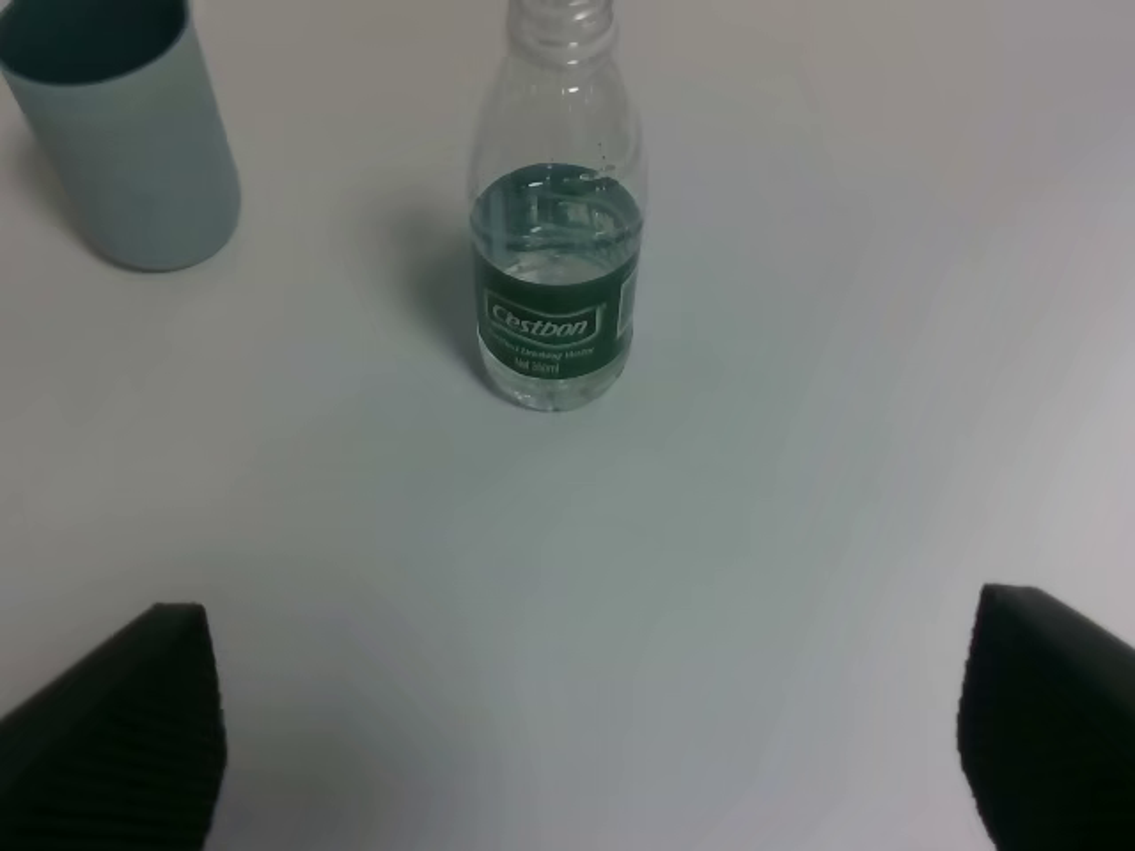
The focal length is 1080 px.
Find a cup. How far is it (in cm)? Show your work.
Pixel: (126, 153)
Endpoints: (43, 150), (215, 100)
Apparent size = √((215 − 43)² + (150 − 100)²) = 179 px
True size ≈ 6.4 cm
Distance from the camera = focal length × true size ÷ apparent size = 1080 × 6.4 ÷ 179 = 38.6 cm
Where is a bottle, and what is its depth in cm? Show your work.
Pixel: (555, 268)
Endpoints: (470, 205), (644, 205)
Apparent size = 644 − 470 = 174 px
True size ≈ 5.7 cm
Distance from the camera = focal length × true size ÷ apparent size = 1080 × 5.7 ÷ 174 = 35.4 cm
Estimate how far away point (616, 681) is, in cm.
36.1
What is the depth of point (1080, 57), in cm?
58.0
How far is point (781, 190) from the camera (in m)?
0.51
